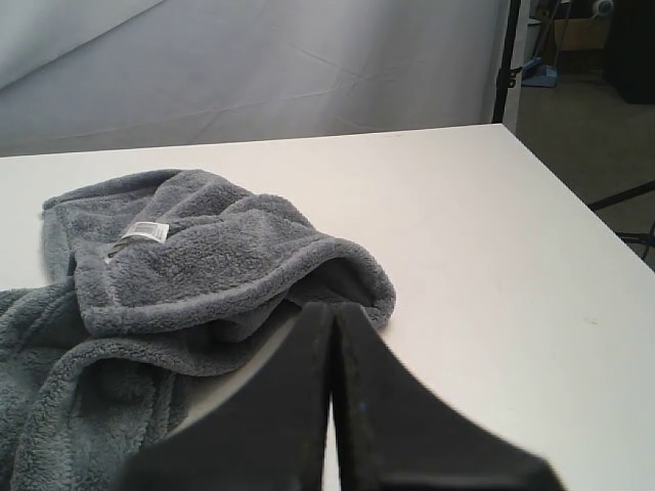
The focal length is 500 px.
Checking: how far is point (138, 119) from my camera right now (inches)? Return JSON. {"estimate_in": 42.8}
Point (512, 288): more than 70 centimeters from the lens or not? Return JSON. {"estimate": false}
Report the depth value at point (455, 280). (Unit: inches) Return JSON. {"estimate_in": 16.7}
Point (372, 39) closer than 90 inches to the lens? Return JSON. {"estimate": true}
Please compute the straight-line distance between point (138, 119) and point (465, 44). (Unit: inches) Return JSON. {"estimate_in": 28.3}
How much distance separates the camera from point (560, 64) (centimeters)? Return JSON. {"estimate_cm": 346.8}
